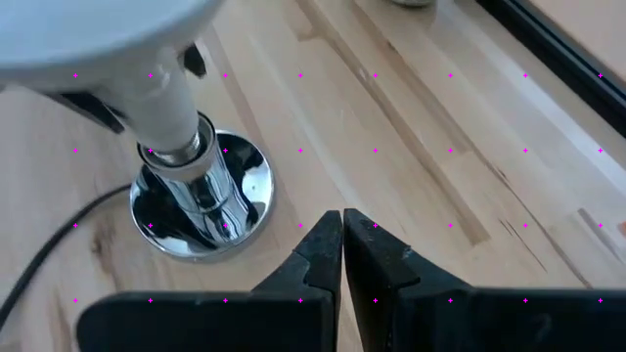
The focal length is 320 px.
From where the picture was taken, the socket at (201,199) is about 21.0 cm away.
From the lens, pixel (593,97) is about 30.8 cm away.
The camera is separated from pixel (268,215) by 23.5 cm.
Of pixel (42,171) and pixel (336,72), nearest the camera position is pixel (42,171).
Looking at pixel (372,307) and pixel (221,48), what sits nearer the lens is pixel (372,307).
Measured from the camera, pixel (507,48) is 34.1 cm away.
